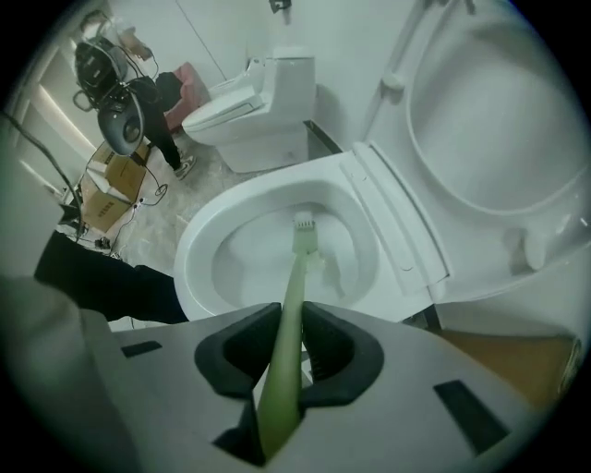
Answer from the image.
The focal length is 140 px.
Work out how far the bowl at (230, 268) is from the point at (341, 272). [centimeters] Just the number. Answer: 32.0
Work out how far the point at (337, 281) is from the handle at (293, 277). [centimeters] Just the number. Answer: 28.8
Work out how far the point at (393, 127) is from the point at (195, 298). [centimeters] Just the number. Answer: 48.8
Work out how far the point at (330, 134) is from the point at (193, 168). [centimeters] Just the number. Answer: 117.0
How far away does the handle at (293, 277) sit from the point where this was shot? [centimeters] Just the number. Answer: 13.4
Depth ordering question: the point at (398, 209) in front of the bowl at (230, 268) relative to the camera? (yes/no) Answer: Yes.
